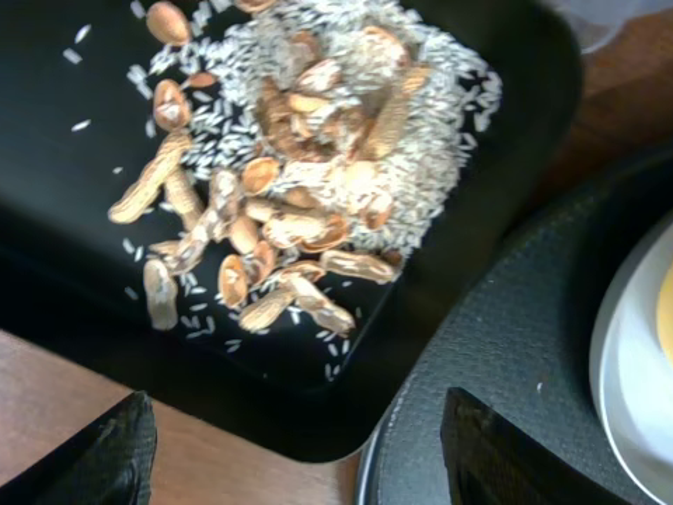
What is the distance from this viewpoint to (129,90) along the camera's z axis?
17.9 centimetres

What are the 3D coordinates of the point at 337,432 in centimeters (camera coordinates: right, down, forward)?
(0.0, 7.7, 19.4)

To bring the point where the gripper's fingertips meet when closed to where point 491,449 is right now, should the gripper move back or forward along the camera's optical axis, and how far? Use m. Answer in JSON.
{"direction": "back", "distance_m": 0.021}

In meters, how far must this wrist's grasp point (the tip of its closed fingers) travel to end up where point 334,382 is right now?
0.126

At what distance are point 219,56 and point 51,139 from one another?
3.05 inches

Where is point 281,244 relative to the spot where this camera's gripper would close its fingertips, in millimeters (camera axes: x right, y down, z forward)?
(-16, -37, 101)

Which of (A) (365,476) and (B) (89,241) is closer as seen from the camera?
(B) (89,241)

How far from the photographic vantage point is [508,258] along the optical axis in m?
0.210

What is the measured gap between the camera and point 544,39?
16.5 centimetres

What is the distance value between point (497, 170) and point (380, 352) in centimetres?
9.1

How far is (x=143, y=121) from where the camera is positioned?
0.596ft

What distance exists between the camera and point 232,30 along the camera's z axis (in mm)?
179

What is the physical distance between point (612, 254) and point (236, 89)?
18.5cm

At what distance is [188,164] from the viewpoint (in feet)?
0.614

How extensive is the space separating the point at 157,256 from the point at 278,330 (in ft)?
0.208

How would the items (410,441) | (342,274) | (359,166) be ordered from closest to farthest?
1. (359,166)
2. (342,274)
3. (410,441)

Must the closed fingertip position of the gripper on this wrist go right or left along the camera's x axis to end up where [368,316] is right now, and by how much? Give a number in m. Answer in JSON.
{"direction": "right", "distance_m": 0.022}

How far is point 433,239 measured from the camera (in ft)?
0.666

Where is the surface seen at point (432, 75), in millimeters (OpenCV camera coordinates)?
(39, -73, 191)

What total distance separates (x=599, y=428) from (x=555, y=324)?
6.5 cm

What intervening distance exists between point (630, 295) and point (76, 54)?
0.868 feet

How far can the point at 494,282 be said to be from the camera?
21.5 cm

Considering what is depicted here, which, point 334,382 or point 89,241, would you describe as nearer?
point 89,241

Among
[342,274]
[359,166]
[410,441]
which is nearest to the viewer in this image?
[359,166]

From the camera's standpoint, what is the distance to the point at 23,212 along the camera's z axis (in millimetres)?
183

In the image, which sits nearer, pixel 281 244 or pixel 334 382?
pixel 281 244

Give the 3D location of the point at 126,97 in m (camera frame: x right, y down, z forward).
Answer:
(-0.086, -0.063, 0.179)
